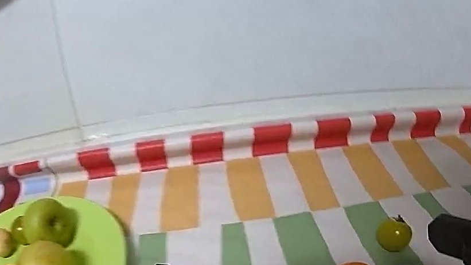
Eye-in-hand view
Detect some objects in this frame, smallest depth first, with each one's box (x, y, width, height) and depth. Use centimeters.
1. green apple: [22, 197, 54, 50], 26.0 cm
2. green tomato: [376, 216, 36, 36], 28.0 cm

